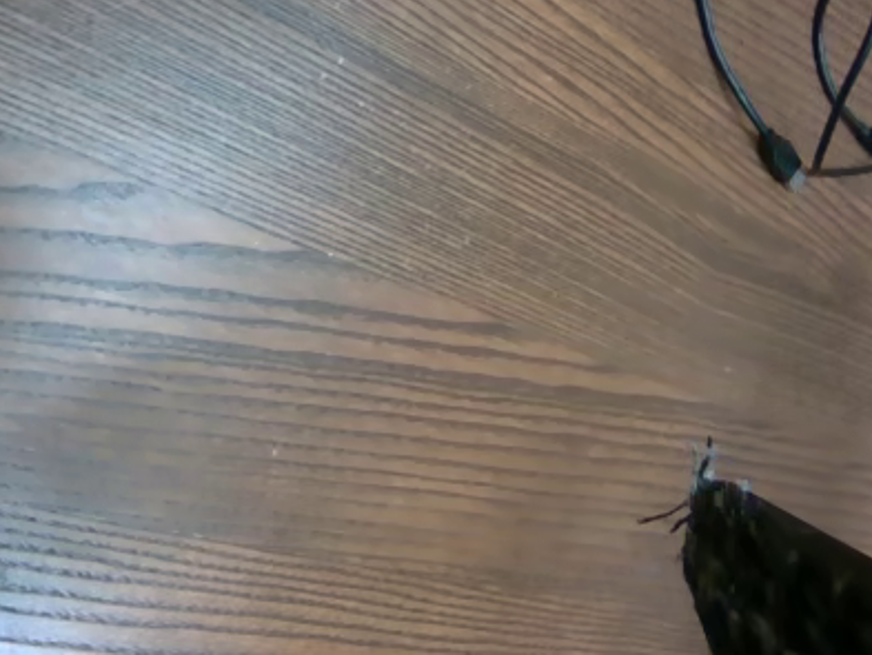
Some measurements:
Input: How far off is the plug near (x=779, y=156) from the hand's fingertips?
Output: roughly 419mm
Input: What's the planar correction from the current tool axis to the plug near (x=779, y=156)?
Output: right: 252mm / down: 59mm
